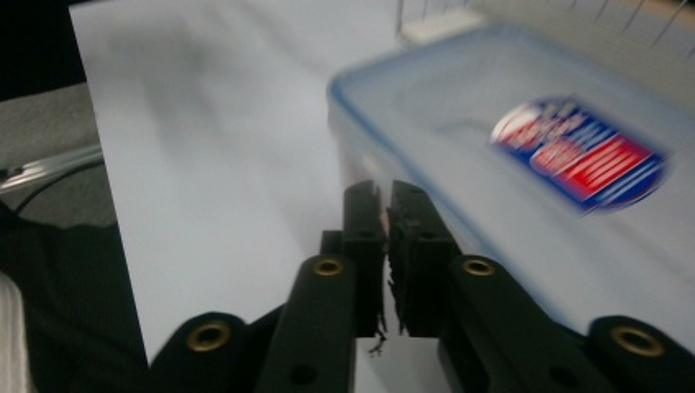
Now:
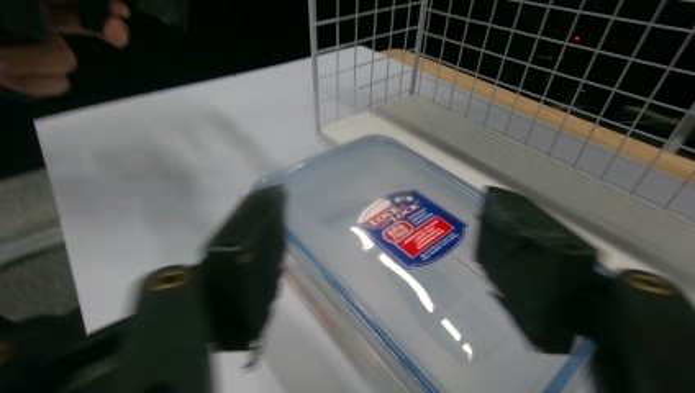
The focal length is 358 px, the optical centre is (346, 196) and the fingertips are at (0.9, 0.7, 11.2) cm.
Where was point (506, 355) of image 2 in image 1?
out of view
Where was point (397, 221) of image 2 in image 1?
[554, 141]
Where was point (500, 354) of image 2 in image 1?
out of view
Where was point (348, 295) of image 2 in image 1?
[489, 248]
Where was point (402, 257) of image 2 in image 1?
[566, 199]
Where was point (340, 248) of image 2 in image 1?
[468, 175]
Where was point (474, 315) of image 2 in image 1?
out of view
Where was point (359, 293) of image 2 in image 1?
[506, 250]
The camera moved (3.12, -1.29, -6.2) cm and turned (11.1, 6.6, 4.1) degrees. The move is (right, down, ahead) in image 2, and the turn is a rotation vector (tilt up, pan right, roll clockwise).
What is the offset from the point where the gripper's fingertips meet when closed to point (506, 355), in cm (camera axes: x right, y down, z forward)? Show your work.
In image 1: out of view, so can't triangulate
Depth ≈ 14.7 cm
Right of the camera = (x − centre x) × depth / focal length = (506 − 346) × 14.7 / 358 = 6.6 cm
Down from the camera = (y − centre y) × depth / focal length = (355 − 196) × 14.7 / 358 = 6.5 cm
From the fingertips = (right, down, depth) − fingertips = (6.6, 6.5, 14.7) − (0.9, 0.7, 11.2) = (5.7, 5.8, 3.5) cm
Would closing now pinch that exact spot? no
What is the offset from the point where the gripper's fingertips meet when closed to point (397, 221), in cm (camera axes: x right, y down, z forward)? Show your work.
In image 1: (554, 141)
Lens distortion: small
Without the rotation = (554, 141) rotated by (-11.1, -6.6, -4.1) degrees = (498, 200)
Shift in x = 498 − 397 = 101 px
Pixels from centre = 498 − 346 = 152 px
Depth = (focal length × move right − pixels from centre × move ahead) / shift = (358 × 3.12 − 152 × (-6.2)) / 101 = (1116.96 − (-942.4)) / 101 = 2059.36 / 101 = 20.4 cm
Right of the camera = (x − centre x) × depth / focal length = (397 − 346) × 20.4 / 358 = 2.9 cm
Down from the camera = (y − centre y) × depth / focal length = (221 − 196) × 20.4 / 358 = 1.4 cm
From the fingertips = (right, down, depth) − fingertips = (2.9, 1.4, 20.4) − (0.9, 0.7, 11.2) = (2.0, 0.7, 9.2) cm
Would closing now pinch that exact spot? no
